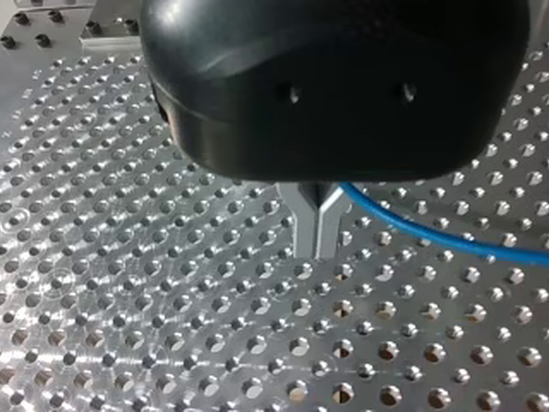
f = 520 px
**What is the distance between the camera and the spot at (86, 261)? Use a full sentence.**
The camera sees the spot at (86, 261) at a depth of 284 millimeters.

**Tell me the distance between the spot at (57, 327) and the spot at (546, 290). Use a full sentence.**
The estimated distance from the spot at (546, 290) to the spot at (57, 327) is 238 millimeters.

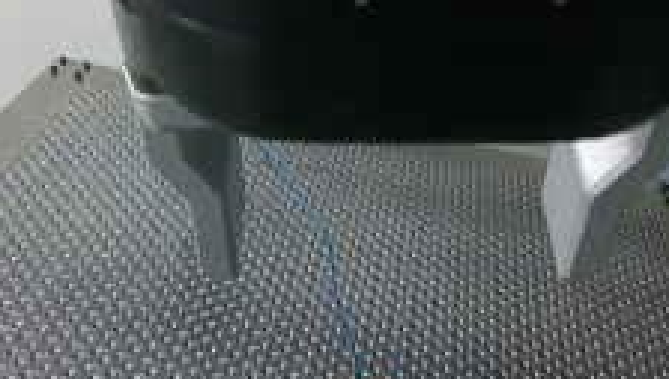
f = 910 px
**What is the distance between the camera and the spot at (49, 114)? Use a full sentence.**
The camera sees the spot at (49, 114) at a depth of 1036 millimeters.

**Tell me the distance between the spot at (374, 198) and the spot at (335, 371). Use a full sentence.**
The estimated distance from the spot at (335, 371) to the spot at (374, 198) is 282 millimeters.

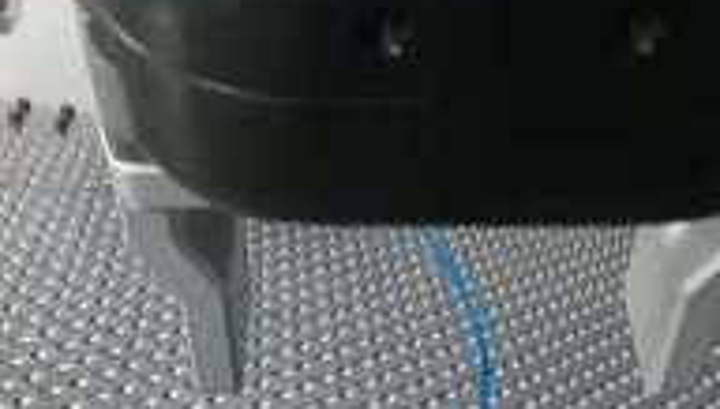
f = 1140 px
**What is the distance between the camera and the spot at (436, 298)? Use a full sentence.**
The camera sees the spot at (436, 298) at a depth of 641 millimeters.

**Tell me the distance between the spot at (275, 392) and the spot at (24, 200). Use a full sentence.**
The estimated distance from the spot at (24, 200) to the spot at (275, 392) is 230 millimeters.

